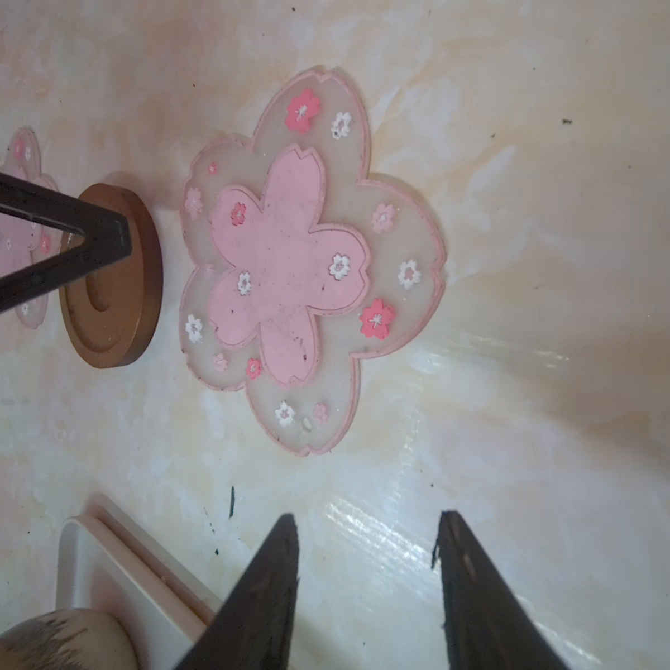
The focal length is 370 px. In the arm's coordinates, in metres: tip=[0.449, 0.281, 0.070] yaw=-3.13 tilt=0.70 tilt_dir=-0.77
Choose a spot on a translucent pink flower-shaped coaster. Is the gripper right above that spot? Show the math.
Translucent pink flower-shaped coaster: pixel (315, 285)
Where the gripper would land: (435, 465)
Gap right in the picture: about -0.053 m
Gap up in the picture: about 0.066 m
Picture right, in the arm's axes = (cos(yaw), sin(yaw)) = (cos(-3.13), sin(-3.13)) = (-1.000, -0.012)
Picture up, in the arm's axes = (-sin(yaw), cos(yaw)) = (0.012, -1.000)
Move = gap right * picture right + gap up * picture up = -0.053 * (-1.000, -0.012) + 0.066 * (0.012, -1.000) = (0.054, -0.065) m
Target = tip + move = (0.449, 0.281) + (0.054, -0.065) = (0.503, 0.216) m
Distance to move = sqrt(0.054^2 + (-0.065)^2) = 0.085 m
Lined up (within 0.02 m)? 0.085 >= 0.02, so no
